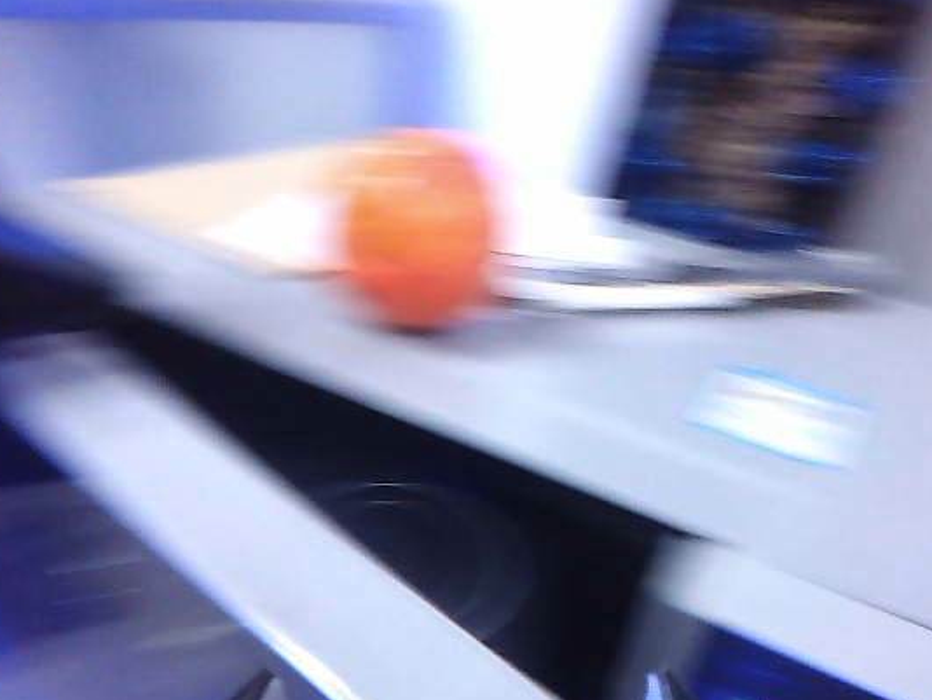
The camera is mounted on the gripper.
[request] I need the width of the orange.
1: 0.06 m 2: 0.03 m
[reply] 1: 0.06 m
